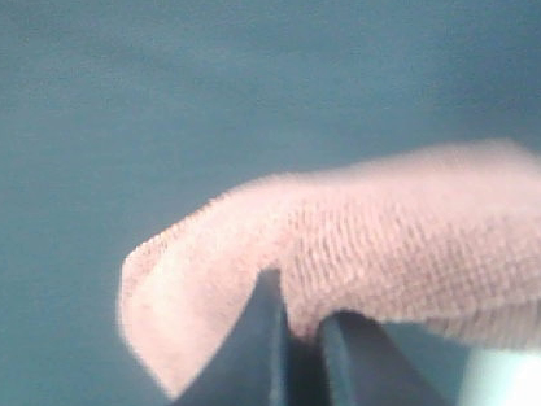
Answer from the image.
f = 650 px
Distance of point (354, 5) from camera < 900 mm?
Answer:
Yes
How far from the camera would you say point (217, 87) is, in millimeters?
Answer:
Approximately 476 mm
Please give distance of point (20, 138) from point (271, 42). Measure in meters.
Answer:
Approximately 0.201 m
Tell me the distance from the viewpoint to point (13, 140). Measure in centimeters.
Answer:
Approximately 49.5 cm
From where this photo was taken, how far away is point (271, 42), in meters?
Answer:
Approximately 0.472 m
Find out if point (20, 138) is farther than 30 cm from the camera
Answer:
Yes
